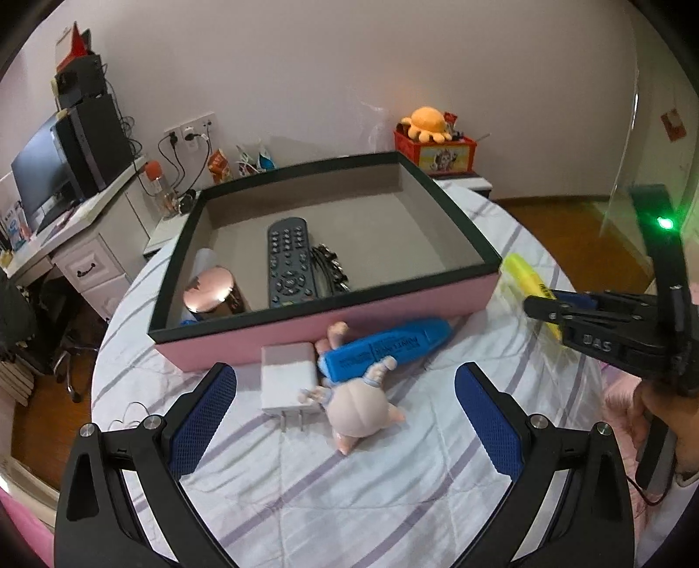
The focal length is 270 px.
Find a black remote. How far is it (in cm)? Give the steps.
Location: (292, 285)
Edges: (269, 264), (311, 257)
Size in the image = √((311 − 269)² + (264 − 257)²) = 43 px
Physical size ≈ 4.1 cm
Depth = focal length × physical size / size in the image = 270 × 4.1 / 43 = 25.7 cm
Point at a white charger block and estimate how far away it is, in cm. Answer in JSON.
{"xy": [289, 371], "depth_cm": 18.1}
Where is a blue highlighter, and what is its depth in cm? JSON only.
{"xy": [409, 342], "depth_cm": 18.5}
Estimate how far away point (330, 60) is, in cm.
80.0
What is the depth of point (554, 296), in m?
0.187
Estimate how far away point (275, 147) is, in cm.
103.7
